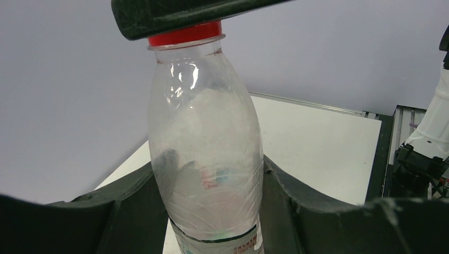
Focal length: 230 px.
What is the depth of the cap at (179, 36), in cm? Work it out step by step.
True size ≈ 2.8 cm
Edges: (149, 43), (221, 27)
Size in pixels = √((221 − 149)² + (43 − 27)²) = 74 px
Distance = focal length × true size / size in pixels = 230 × 2.8 / 74 = 8.7 cm
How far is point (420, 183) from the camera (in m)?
0.50
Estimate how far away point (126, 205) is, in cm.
7.3
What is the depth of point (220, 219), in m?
0.10
